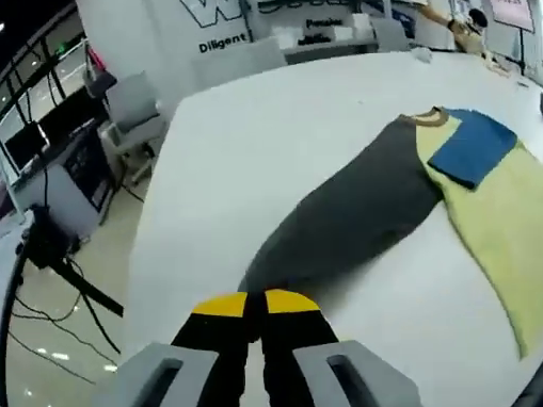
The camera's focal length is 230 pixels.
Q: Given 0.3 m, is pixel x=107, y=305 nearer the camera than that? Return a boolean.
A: false
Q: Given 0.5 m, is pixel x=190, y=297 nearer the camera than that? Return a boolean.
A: true
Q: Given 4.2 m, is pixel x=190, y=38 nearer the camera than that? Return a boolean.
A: true
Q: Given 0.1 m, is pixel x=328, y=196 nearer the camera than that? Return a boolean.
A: false
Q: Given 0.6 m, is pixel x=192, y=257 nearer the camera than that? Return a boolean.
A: true
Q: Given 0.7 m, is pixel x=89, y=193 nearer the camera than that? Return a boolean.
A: false
